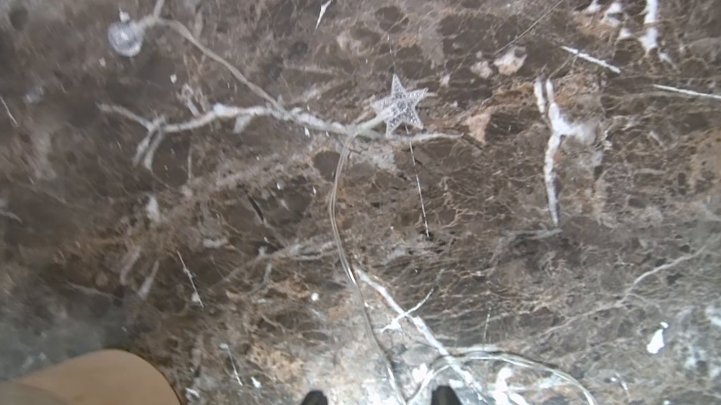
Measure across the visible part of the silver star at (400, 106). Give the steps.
Physical size ≈ 2.6 cm
Edges: (388, 134), (408, 90)
Apparent size = sqrt((408 - 388)^2 + (134 - 90)^2) = 48 px
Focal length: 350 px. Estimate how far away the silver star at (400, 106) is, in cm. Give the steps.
Depth = focal length * physical size / apparent size = 350 * 2.6 / 48 = 19.0 cm
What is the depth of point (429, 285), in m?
0.183
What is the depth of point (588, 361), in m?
0.169
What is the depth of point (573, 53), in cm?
17.9
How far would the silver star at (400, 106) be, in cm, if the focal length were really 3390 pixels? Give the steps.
Depth = focal length * physical size / apparent size = 3390 * 2.6 / 48 = 183.6 cm
